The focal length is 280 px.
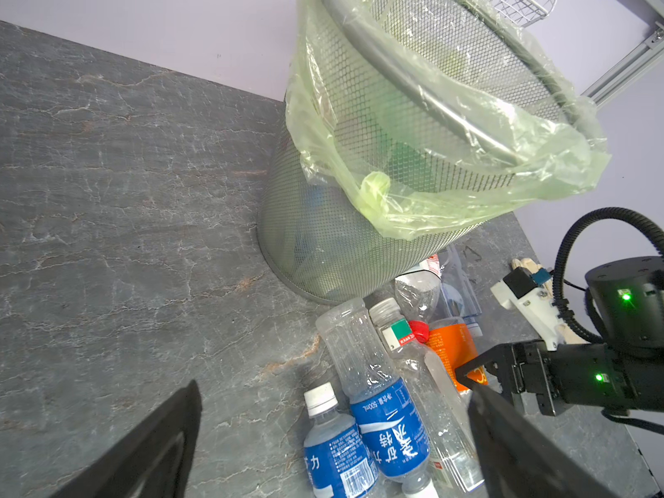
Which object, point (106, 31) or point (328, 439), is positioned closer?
point (328, 439)

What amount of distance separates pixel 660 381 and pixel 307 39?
0.373 metres

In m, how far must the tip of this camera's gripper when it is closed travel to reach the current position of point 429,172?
0.129

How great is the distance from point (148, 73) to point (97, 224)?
0.893 ft

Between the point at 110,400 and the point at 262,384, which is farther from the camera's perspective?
the point at 262,384

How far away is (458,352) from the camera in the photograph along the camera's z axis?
1.268 ft

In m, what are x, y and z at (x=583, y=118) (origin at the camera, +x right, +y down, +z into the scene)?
(0.212, -0.103, 0.238)

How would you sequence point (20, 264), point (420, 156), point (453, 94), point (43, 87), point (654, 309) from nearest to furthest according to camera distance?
point (453, 94) → point (420, 156) → point (654, 309) → point (20, 264) → point (43, 87)

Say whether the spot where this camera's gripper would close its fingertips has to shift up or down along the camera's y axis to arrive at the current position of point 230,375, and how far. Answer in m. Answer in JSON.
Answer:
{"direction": "down", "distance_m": 0.077}

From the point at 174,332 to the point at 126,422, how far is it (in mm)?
79

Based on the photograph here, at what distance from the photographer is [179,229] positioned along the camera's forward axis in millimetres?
349

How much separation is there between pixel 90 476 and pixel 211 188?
0.376 m

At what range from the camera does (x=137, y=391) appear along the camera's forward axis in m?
0.262

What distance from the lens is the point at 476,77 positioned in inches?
12.70

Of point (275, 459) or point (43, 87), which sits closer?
point (275, 459)

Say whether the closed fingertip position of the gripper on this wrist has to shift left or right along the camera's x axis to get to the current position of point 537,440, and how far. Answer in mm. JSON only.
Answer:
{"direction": "right", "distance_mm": 52}

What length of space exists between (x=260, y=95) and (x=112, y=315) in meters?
0.433

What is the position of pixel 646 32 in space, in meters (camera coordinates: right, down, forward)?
(0.621, -0.401, 0.556)

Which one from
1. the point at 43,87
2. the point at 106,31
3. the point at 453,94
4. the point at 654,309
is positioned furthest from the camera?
the point at 106,31

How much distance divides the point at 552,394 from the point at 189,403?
33.9 cm

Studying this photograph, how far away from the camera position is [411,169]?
0.554ft

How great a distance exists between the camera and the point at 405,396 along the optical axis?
12.15 inches

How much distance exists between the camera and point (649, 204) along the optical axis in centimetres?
56.8

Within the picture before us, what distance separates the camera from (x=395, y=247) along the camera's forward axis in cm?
25.2

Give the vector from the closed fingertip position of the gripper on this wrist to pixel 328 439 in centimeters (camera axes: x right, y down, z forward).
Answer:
(-0.1, 11.4, 16.6)

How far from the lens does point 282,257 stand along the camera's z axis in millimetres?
342

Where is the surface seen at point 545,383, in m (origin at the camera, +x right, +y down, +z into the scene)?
(0.213, 0.125, 0.284)
